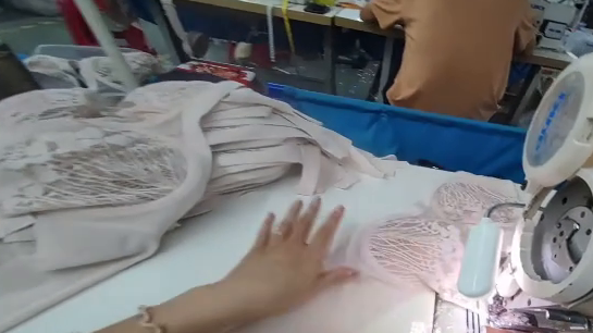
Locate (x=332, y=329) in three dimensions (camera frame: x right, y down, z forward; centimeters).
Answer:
(2.5, 19.9, 29.5)

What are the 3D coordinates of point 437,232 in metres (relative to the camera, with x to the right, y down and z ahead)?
(0.164, 0.103, 0.385)

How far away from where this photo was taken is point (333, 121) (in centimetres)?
84.8

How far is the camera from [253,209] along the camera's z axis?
48.3 cm

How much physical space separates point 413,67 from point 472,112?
0.279 metres

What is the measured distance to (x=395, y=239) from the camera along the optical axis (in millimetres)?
387

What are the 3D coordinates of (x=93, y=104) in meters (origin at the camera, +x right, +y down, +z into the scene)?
(-0.206, -0.079, 0.503)

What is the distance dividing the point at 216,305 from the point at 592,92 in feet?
1.029

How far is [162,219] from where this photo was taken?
409 millimetres

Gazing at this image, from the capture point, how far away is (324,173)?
1.711 feet

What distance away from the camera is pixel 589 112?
163 mm

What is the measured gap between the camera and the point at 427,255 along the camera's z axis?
1.183ft

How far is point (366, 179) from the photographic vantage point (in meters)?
0.528

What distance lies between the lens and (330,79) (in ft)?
6.897
